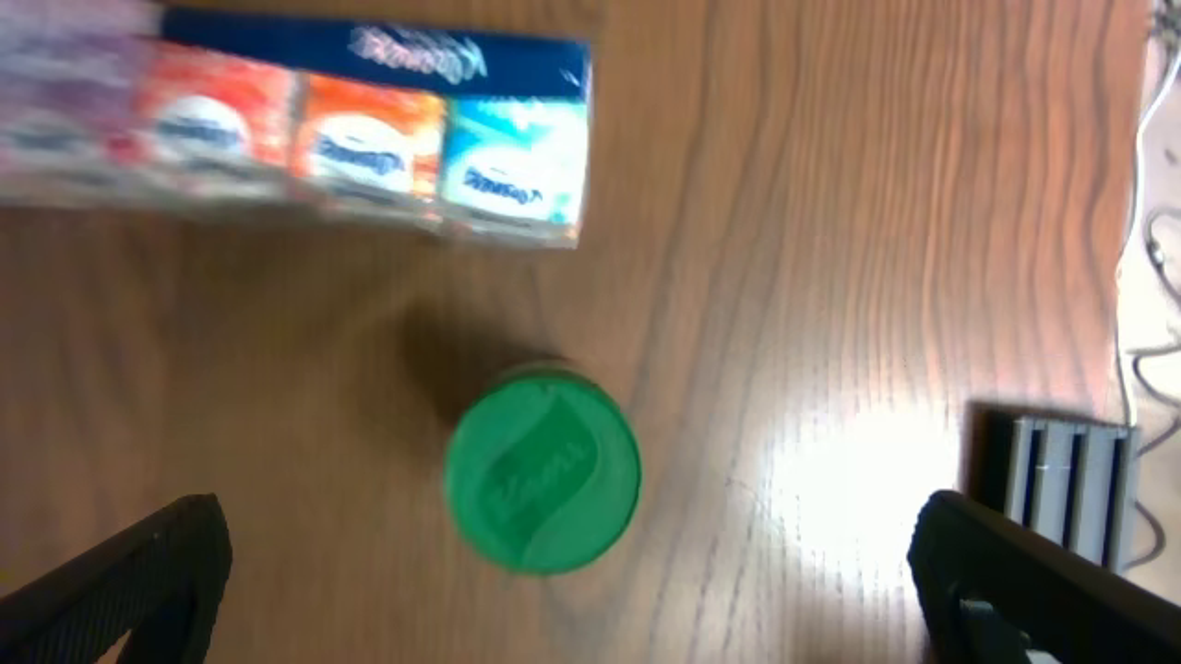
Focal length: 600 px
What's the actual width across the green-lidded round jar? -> 6.5cm
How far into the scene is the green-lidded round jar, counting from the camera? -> 19.5cm
